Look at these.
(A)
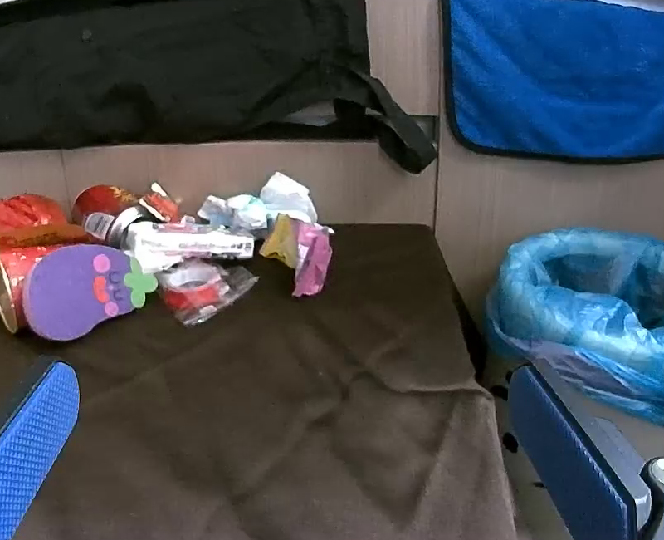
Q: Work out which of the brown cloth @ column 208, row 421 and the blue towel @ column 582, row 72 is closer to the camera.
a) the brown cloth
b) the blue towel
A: a)
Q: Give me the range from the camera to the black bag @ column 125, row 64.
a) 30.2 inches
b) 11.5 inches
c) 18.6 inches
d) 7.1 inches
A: c)
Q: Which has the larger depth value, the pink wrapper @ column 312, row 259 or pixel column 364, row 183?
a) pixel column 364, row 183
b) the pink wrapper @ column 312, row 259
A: a)
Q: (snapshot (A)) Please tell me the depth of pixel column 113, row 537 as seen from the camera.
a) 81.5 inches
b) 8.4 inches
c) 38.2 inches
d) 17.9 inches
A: b)
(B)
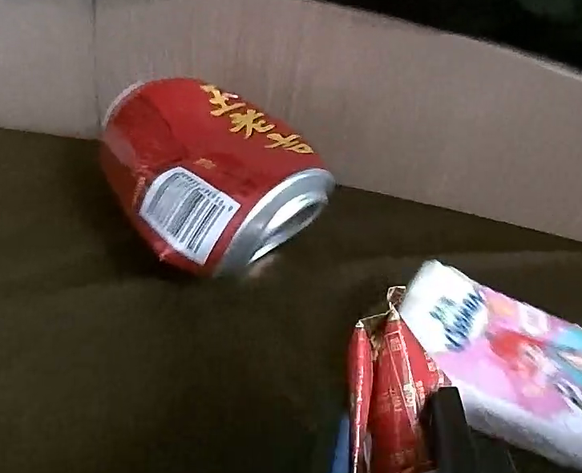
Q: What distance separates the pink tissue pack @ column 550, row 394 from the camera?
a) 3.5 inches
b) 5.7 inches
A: b)
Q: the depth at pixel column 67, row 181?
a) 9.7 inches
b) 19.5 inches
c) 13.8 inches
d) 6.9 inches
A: a)
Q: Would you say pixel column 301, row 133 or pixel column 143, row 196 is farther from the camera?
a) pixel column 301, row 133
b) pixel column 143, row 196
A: a)
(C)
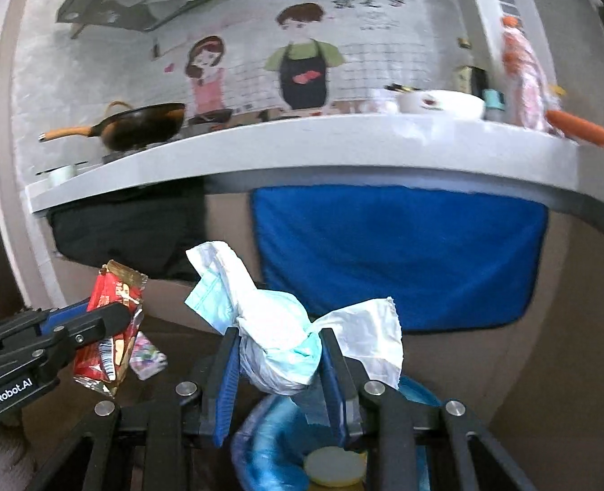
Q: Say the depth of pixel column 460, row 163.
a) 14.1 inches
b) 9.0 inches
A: b)
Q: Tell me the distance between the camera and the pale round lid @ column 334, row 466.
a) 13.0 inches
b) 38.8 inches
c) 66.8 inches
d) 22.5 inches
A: a)
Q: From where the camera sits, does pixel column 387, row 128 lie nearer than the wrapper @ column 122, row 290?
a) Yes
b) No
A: b)
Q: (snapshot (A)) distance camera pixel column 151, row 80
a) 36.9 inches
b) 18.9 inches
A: b)
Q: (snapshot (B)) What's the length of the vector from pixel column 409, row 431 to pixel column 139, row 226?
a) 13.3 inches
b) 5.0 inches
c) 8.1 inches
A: b)
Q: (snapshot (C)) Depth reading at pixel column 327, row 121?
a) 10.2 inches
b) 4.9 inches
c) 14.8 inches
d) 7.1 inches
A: a)
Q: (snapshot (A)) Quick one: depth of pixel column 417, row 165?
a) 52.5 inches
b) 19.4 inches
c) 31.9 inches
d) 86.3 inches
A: b)
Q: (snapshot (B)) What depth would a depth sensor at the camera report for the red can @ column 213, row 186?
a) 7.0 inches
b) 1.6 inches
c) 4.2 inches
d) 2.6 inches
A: a)
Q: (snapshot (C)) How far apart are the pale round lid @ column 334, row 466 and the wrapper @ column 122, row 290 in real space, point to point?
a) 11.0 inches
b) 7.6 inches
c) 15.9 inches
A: c)
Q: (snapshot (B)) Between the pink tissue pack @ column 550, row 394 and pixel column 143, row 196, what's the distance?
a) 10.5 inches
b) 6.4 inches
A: b)
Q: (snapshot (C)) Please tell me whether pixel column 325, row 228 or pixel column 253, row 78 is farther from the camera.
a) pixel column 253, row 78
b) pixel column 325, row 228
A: a)
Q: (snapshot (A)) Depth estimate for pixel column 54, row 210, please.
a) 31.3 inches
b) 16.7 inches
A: b)
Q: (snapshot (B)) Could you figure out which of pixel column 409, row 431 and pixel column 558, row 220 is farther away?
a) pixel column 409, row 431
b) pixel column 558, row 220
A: b)
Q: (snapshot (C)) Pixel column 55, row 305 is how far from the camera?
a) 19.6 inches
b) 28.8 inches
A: b)
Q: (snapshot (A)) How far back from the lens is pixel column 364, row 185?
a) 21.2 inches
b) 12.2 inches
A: a)
